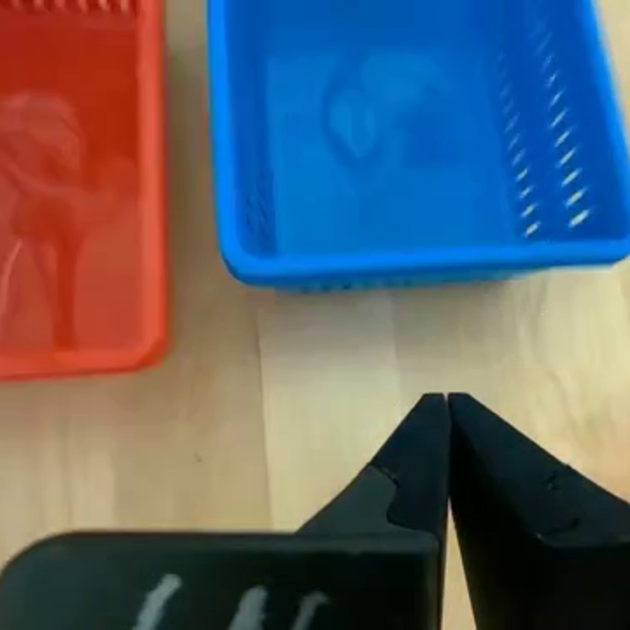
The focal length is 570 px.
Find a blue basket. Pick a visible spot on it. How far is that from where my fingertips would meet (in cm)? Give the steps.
Where the fingertips would meet: pixel (445, 413), depth ≈ 10.9 cm
Blue basket: pixel (424, 160), depth ≈ 21.5 cm
Forward = object depth - fingertip depth = 21.5 - 10.9 = 10.6 cm
Right of the fingertips ≈ 0.2 cm
Down from the fingertips ≈ -7.8 cm
Straight-line distance = √(forward² + right² + down²) = √(10.6² + 0.2² + (-7.8)²) = 13.2 cm
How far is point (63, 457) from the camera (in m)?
0.170
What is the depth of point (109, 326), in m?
0.175
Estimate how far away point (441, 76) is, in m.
0.225
